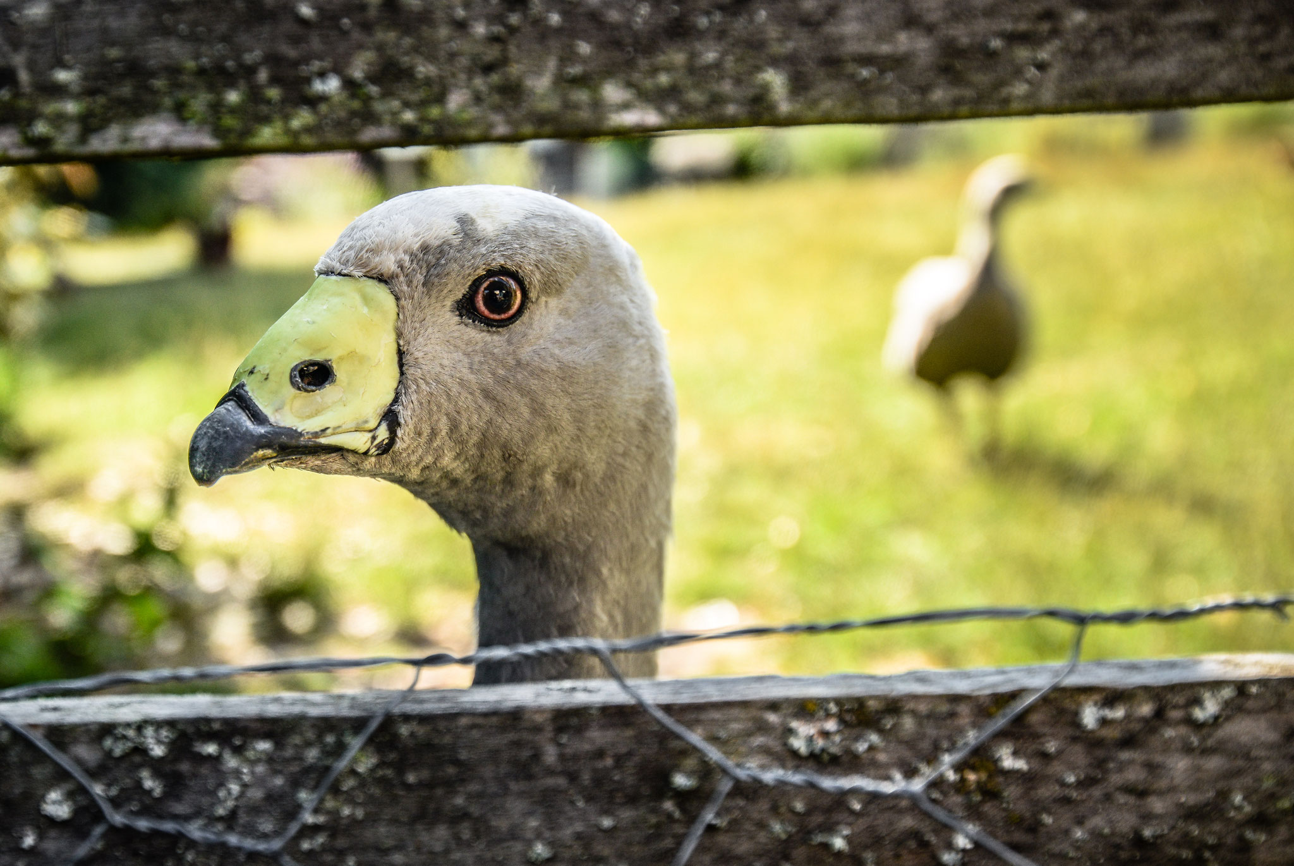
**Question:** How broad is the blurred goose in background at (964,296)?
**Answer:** 0.268 meters.

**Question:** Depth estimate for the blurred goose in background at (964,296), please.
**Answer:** 2.560 meters.

